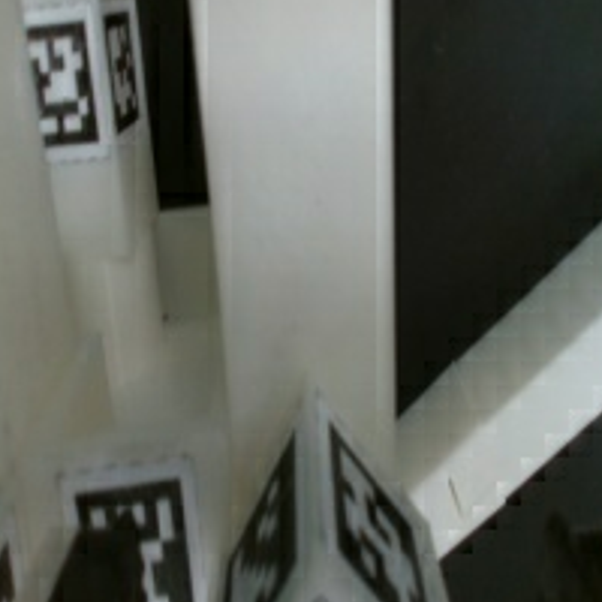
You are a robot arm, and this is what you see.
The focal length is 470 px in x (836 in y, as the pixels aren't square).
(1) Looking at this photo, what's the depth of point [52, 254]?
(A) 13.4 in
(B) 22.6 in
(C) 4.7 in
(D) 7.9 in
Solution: (C)
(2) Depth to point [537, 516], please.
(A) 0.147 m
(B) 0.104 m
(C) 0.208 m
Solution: (C)
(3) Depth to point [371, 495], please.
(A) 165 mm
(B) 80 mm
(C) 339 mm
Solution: (B)
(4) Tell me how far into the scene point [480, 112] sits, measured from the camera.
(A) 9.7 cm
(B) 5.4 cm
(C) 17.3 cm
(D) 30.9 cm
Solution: (C)
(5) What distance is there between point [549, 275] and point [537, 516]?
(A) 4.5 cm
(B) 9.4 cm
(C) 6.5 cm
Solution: (C)
